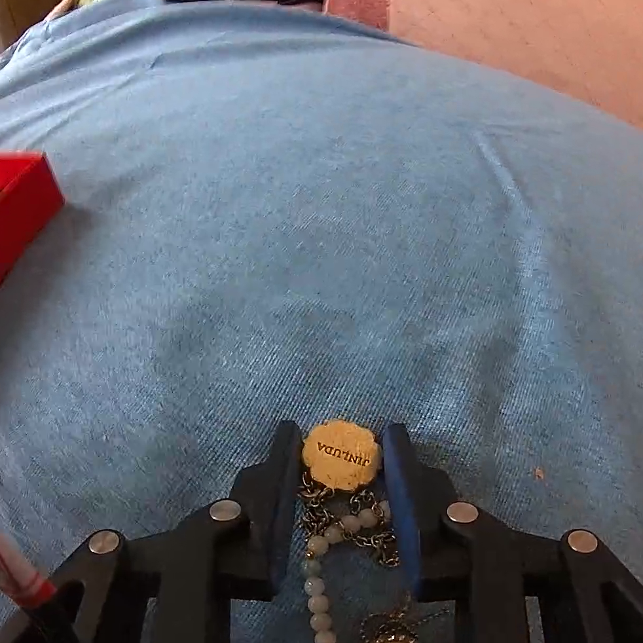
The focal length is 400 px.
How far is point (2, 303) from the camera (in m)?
0.15
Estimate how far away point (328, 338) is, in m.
0.14
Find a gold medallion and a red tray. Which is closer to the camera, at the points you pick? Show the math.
Gold medallion: pixel (342, 454), depth ≈ 11.4 cm
Red tray: pixel (22, 209), depth ≈ 15.6 cm
Compare the depths: 11.4 < 15.6
Answer: gold medallion
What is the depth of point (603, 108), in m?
0.31
